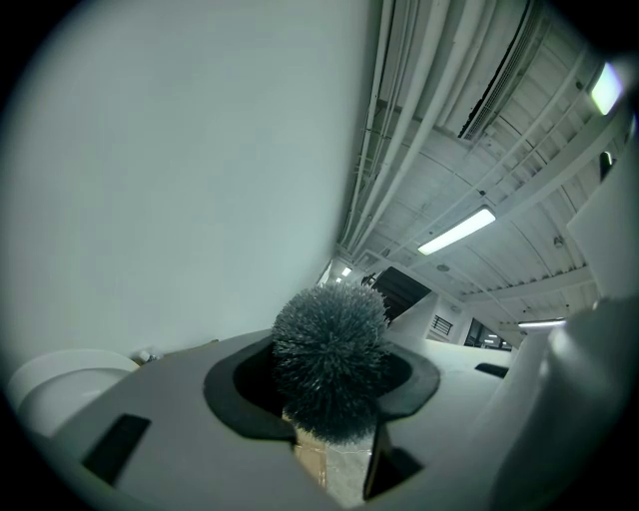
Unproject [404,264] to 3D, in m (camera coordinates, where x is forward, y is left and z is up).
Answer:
(3.004, -1.848, -0.225)

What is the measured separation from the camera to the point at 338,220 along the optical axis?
87.70 inches

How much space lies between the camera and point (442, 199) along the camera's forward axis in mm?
1388

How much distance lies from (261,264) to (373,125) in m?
1.450

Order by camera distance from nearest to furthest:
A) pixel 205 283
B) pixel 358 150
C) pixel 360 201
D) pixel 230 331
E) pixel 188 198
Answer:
pixel 188 198 → pixel 205 283 → pixel 230 331 → pixel 358 150 → pixel 360 201

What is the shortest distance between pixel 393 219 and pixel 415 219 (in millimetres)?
348

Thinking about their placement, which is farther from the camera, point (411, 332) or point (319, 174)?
point (411, 332)

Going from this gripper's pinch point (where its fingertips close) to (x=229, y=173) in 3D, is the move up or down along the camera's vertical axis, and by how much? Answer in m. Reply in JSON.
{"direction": "up", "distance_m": 0.296}

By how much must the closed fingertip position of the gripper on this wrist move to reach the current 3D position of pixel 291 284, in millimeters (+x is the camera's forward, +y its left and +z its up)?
(1580, 332, -295)

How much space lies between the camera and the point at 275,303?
4.893ft

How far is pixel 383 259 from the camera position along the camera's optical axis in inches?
117.39

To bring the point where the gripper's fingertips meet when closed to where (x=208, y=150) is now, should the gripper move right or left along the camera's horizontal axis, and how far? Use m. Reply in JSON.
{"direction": "left", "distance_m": 0.283}

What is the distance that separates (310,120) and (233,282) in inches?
33.02

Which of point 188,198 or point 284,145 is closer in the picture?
point 188,198

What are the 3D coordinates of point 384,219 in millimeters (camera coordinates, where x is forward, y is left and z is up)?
(2283, -1055, 574)

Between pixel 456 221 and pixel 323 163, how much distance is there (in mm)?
1762

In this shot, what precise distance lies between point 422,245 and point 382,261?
4.670 ft

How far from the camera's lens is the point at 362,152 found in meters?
1.155

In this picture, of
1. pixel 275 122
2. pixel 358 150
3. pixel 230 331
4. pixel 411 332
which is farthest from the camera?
pixel 411 332

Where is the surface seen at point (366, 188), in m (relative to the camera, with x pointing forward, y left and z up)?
(1.640, -0.557, 0.781)

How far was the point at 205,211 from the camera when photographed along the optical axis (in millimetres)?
370

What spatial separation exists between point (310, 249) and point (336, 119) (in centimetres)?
122.5

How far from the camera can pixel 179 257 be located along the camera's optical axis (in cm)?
35.2

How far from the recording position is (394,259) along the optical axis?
3132 mm

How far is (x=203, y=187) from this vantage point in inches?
12.80

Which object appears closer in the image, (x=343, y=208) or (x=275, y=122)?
(x=275, y=122)

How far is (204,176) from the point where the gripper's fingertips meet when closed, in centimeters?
44.8
